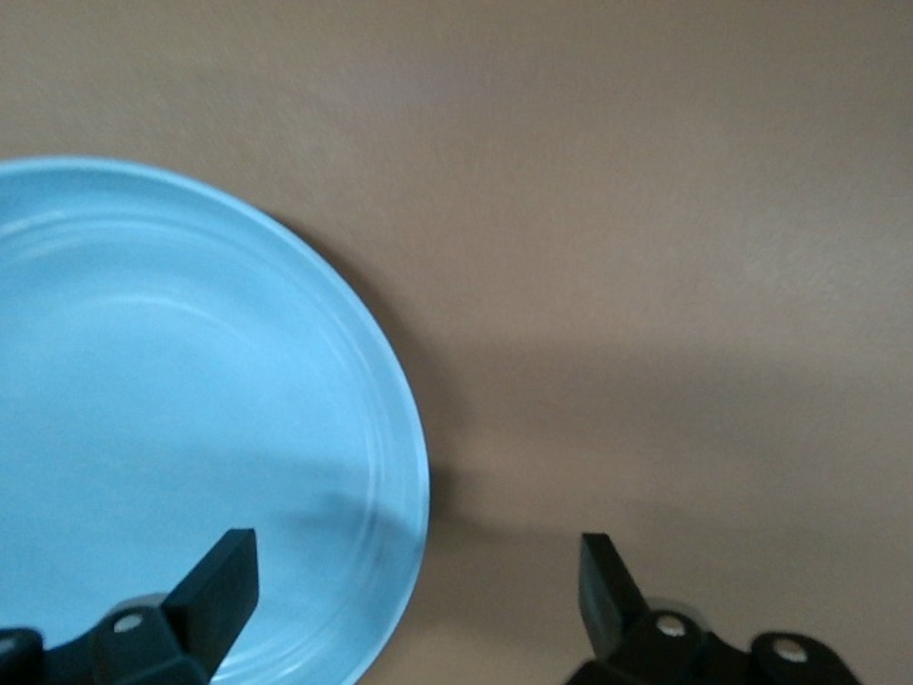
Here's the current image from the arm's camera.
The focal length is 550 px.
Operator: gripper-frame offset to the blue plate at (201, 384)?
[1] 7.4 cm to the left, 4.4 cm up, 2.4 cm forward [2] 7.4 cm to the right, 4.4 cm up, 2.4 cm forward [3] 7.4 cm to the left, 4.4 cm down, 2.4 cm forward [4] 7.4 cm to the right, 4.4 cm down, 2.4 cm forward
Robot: [1]
